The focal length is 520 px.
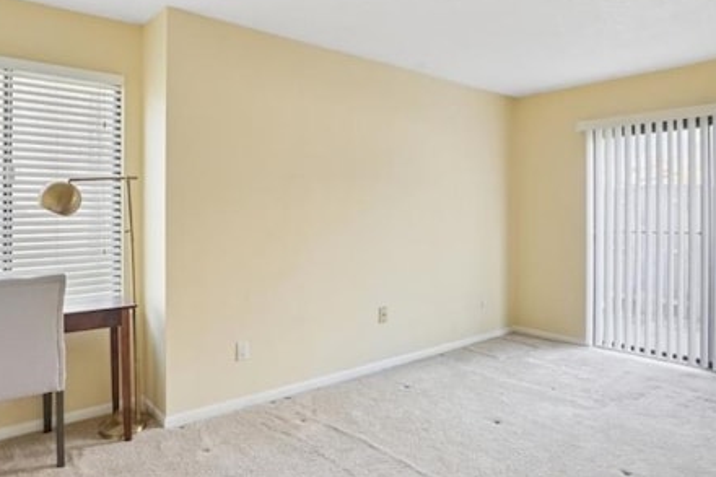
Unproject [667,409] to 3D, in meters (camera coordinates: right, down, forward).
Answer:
(2.00, 1.10, 3.38)

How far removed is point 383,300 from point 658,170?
2.57 meters

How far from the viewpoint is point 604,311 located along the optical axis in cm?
486

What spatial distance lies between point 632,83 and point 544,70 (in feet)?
2.75

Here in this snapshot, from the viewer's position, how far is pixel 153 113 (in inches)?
128

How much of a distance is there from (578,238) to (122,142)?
401 centimetres

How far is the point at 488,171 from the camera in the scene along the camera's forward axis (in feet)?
17.3

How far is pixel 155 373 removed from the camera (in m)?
3.25

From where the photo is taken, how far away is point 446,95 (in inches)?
188

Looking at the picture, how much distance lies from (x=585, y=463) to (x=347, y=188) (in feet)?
7.80

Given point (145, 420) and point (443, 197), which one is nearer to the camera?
point (145, 420)

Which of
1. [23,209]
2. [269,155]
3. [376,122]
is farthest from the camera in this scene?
[376,122]

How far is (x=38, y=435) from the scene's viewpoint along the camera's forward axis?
117 inches

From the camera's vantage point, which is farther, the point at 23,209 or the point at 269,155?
the point at 269,155

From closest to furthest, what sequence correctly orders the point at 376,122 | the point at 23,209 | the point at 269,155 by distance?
the point at 23,209 < the point at 269,155 < the point at 376,122

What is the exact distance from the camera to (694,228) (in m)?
4.24

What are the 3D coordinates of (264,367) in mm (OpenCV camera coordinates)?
(-634, 871, 3531)

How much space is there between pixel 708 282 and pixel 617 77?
74.8 inches

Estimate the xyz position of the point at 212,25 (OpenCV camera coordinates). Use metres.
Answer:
(-0.90, -1.32, 3.25)

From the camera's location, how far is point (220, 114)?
3.29 metres

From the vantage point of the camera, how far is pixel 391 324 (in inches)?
171

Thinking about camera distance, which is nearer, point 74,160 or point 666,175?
point 74,160

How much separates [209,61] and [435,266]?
257 centimetres
